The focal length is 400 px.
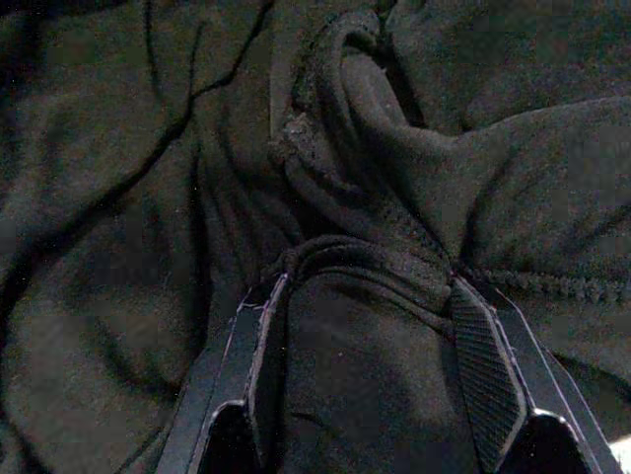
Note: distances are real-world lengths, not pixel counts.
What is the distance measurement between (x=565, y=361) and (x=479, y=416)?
28 millimetres

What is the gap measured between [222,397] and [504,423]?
0.171 ft

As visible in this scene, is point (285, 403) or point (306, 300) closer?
point (285, 403)

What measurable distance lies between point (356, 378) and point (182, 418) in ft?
0.115

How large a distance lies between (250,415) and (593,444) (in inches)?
2.19

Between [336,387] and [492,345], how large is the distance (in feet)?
0.104

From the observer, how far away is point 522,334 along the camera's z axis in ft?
0.250

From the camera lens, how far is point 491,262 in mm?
101

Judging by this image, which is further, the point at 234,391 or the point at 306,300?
the point at 306,300

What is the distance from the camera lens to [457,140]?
0.329 feet

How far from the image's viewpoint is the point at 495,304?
8.6cm

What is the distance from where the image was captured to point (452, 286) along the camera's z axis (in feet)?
0.325

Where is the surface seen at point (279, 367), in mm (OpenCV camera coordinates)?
(-8, 28, 85)

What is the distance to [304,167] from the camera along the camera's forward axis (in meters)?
0.116

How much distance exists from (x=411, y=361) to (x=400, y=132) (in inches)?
2.28

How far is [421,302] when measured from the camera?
10.1 centimetres

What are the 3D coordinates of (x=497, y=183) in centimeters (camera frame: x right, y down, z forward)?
(4.4, -1.3, 9.8)

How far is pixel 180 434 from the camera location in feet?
0.228

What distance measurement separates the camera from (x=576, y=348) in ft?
0.304

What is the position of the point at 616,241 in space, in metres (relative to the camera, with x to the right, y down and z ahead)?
(0.069, 0.001, 0.093)

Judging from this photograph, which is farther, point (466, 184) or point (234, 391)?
point (466, 184)
